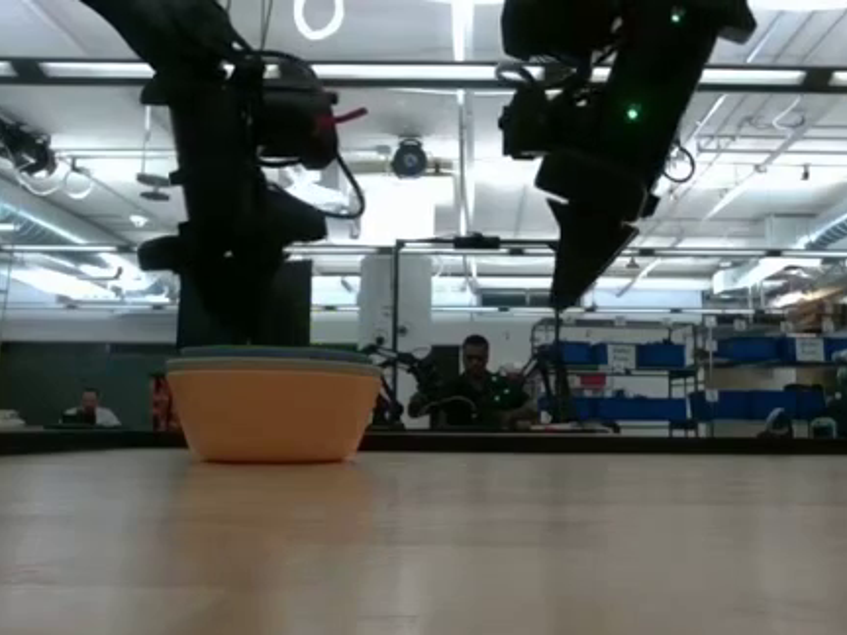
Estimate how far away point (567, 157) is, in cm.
35.5
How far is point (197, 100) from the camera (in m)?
0.506
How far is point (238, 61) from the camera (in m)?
0.515
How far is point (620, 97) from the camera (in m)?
0.403
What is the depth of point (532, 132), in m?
0.407
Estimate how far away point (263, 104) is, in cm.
53.8
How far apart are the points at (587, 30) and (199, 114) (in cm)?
30.9
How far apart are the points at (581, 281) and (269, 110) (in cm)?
30.7
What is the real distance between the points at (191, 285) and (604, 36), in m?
0.379
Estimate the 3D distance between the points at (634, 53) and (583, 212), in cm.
10.2
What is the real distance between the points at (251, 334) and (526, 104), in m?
0.295
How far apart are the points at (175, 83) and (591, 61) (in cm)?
32.4
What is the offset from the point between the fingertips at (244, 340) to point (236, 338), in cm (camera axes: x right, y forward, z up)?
-1.0, 0.8, 0.2
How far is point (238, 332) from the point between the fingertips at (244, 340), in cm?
1.5
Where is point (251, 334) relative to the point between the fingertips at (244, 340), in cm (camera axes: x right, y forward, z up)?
1.2, -1.4, 0.5
